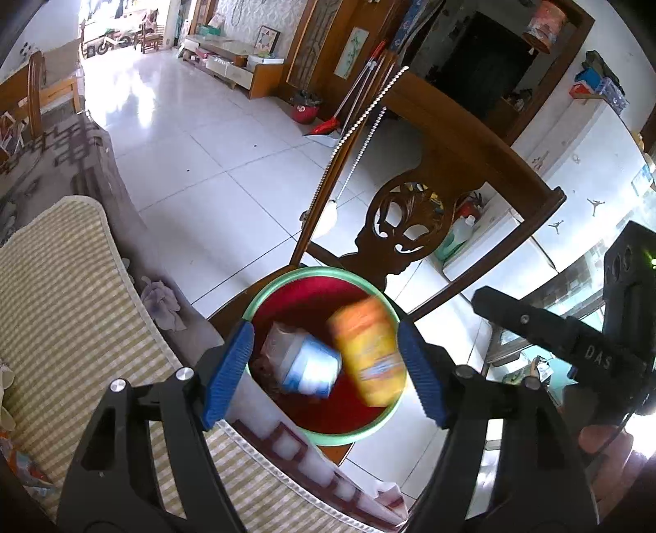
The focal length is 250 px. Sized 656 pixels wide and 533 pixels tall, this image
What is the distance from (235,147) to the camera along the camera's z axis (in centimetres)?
149.4

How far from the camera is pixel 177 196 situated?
114.0 centimetres

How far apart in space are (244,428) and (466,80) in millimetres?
3754

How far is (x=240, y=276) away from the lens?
103.7 centimetres

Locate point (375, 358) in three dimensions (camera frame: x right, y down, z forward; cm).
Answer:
(5.9, 12.3, 28.4)

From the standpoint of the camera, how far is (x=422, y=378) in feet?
0.272

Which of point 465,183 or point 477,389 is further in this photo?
point 465,183

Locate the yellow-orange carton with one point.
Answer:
(367, 350)

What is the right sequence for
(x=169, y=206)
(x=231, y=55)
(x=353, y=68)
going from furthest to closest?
(x=231, y=55) > (x=353, y=68) > (x=169, y=206)

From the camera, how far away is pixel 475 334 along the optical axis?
130.4 centimetres

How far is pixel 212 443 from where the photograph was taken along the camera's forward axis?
0.144 metres

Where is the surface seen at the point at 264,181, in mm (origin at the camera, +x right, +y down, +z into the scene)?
(-363, -438, 1399)

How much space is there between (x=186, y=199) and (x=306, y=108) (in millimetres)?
1246

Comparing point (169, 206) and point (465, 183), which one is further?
point (169, 206)

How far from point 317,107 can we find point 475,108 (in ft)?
7.180

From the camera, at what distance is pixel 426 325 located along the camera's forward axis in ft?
3.975

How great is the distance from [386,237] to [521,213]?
0.285 meters

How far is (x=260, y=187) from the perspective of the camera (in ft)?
4.466

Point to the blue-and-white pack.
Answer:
(309, 365)
